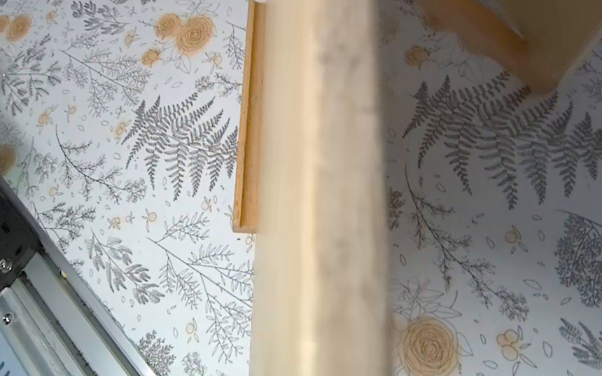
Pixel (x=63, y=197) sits 48.2 centimetres from the camera.
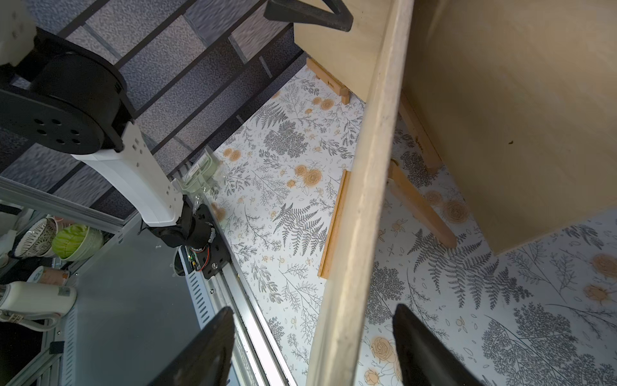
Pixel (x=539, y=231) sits 23.3 centimetres from the camera.
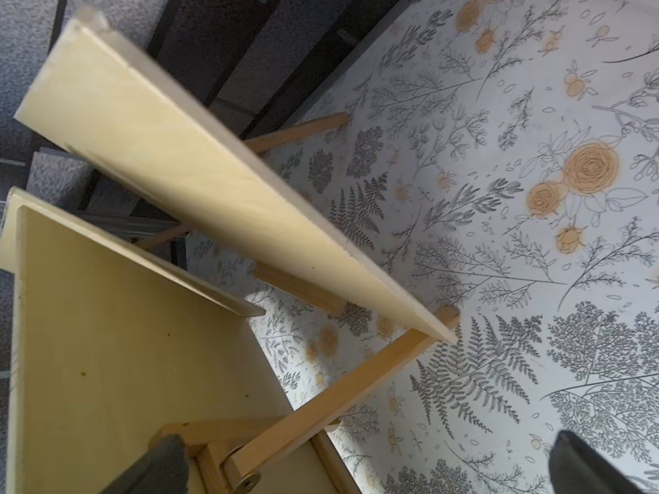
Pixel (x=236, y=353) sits 45.7 centimetres from the camera.
